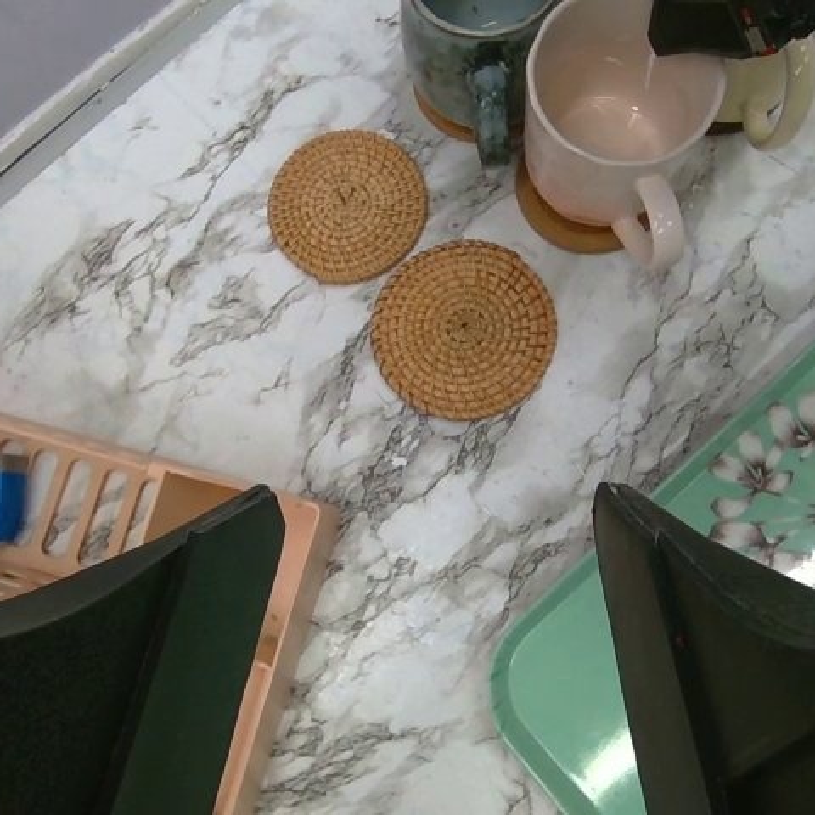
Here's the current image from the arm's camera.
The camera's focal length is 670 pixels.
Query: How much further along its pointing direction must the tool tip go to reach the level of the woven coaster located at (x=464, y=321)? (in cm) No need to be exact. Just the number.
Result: 21
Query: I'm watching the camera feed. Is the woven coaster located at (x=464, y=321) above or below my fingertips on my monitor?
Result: above
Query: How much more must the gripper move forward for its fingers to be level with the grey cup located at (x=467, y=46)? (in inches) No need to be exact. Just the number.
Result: 10
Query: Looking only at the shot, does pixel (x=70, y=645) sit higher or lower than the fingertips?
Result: lower
